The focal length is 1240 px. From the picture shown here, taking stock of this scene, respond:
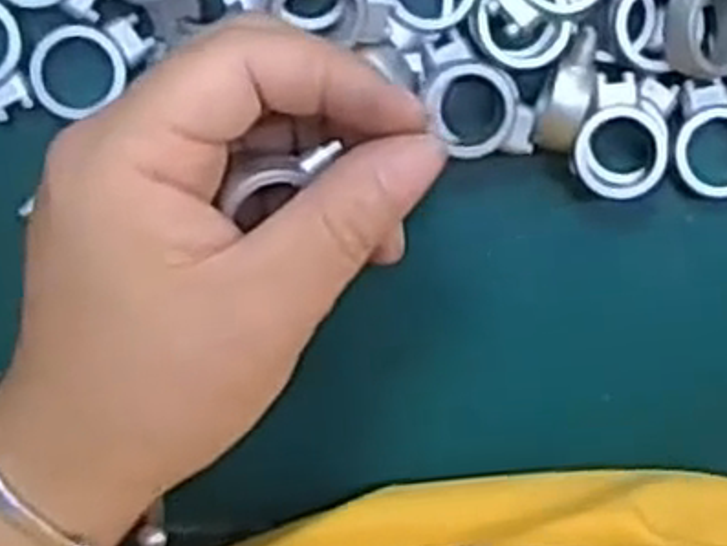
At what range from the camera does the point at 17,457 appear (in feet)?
0.89

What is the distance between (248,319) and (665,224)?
15.0cm

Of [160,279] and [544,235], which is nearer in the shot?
[160,279]

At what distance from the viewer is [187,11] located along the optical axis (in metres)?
0.33

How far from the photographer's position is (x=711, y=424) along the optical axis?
0.37 metres

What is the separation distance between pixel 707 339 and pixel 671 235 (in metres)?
0.03

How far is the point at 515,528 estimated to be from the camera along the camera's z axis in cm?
33.1

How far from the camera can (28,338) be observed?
268 millimetres

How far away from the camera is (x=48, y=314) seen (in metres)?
0.26

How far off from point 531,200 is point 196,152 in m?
0.13

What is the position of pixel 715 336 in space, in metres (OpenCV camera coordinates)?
(0.105, 0.019, 0.366)

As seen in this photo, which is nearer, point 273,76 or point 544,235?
point 273,76

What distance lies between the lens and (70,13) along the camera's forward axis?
1.117 feet

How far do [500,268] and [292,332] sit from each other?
4.26 inches

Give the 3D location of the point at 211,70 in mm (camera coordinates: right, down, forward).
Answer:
(-31, -41, 255)

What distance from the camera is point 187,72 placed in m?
0.25

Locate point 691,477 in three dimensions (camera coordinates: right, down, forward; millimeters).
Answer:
(95, 59, 358)

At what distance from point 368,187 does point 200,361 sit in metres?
0.05

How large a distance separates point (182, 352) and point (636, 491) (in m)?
0.15

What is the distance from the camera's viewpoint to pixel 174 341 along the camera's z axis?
25.5cm

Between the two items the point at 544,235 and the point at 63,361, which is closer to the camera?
the point at 63,361
